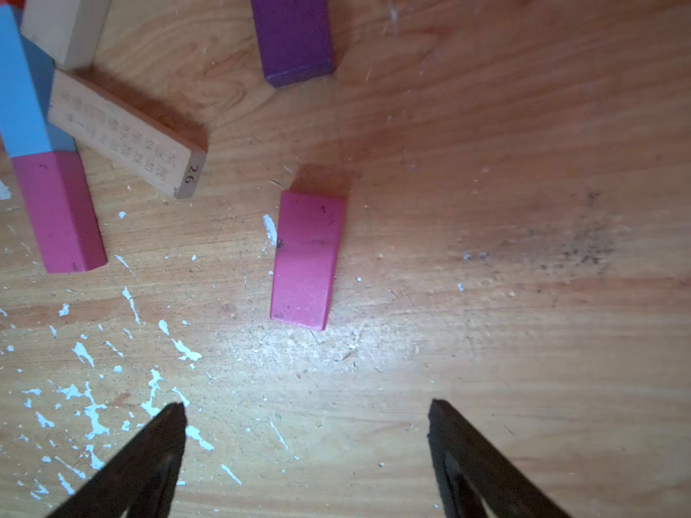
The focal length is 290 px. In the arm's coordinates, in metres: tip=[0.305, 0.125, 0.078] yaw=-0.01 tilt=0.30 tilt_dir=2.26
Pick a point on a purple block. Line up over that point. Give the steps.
Purple block: at (292, 22)
Where the gripper would land: (333, 322)
Error right in the picture ~ -0.016 m
Error up in the picture ~ 0.127 m
Picture right, in the arm's axes = (cos(yaw), sin(yaw)) = (cos(-0.01), sin(-0.01)) = (1.000, -0.010)
Picture up, in the arm's axes = (-sin(yaw), cos(yaw)) = (0.010, 1.000)
Move = error right * picture right + error up * picture up = -0.016 * (1.000, -0.010) + 0.127 * (0.010, 1.000) = (-0.015, 0.127) m
New position = tip + move = (0.305, 0.125) + (-0.015, 0.127) = (0.290, 0.252) m
Distance to move = sqrt((-0.015)**2 + 0.127**2) = 0.128 m
Already lined up (within 0.02 m)? 0.128 >= 0.02, so no
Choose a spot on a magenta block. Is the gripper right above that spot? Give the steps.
Magenta block: at (50, 173)
Where the gripper would land: (333, 322)
Error right in the picture ~ -0.147 m
Error up in the picture ~ 0.073 m
Picture right, in the arm's axes = (cos(yaw), sin(yaw)) = (cos(-0.01), sin(-0.01)) = (1.000, -0.010)
Picture up, in the arm's axes = (-sin(yaw), cos(yaw)) = (0.010, 1.000)
Move = error right * picture right + error up * picture up = -0.147 * (1.000, -0.010) + 0.073 * (0.010, 1.000) = (-0.146, 0.074) m
New position = tip + move = (0.305, 0.125) + (-0.146, 0.074) = (0.159, 0.199) m
Distance to move = sqrt((-0.146)**2 + 0.074**2) = 0.164 m
Lined up (within 0.02 m)? 0.164 >= 0.02, so no
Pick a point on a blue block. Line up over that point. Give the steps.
Blue block: at (16, 67)
Where the gripper would land: (333, 322)
Error right in the picture ~ -0.154 m
Error up in the picture ~ 0.119 m
Picture right, in the arm's axes = (cos(yaw), sin(yaw)) = (cos(-0.01), sin(-0.01)) = (1.000, -0.010)
Picture up, in the arm's axes = (-sin(yaw), cos(yaw)) = (0.010, 1.000)
Move = error right * picture right + error up * picture up = -0.154 * (1.000, -0.010) + 0.119 * (0.010, 1.000) = (-0.153, 0.121) m
New position = tip + move = (0.305, 0.125) + (-0.153, 0.121) = (0.152, 0.246) m
Distance to move = sqrt((-0.153)**2 + 0.121**2) = 0.195 m
Already lined up (within 0.02 m)? 0.195 >= 0.02, so no
